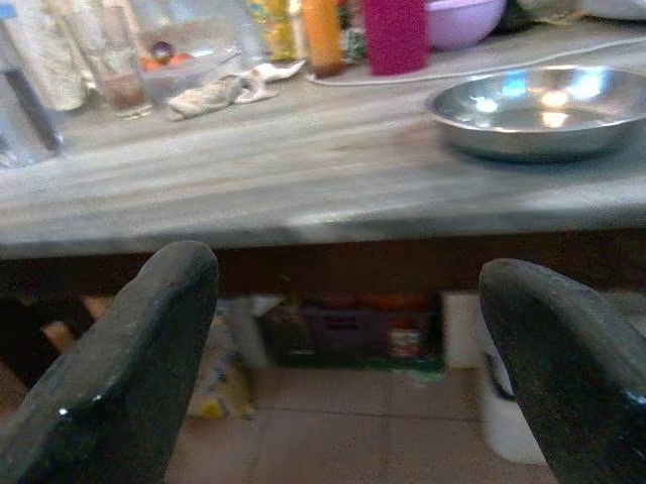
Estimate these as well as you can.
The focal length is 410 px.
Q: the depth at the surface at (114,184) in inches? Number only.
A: 14.9
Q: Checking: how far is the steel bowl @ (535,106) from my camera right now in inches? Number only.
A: 12.2
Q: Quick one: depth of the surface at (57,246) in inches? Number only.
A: 11.7
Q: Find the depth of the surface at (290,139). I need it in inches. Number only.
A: 15.4
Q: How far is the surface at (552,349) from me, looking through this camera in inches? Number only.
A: 2.8
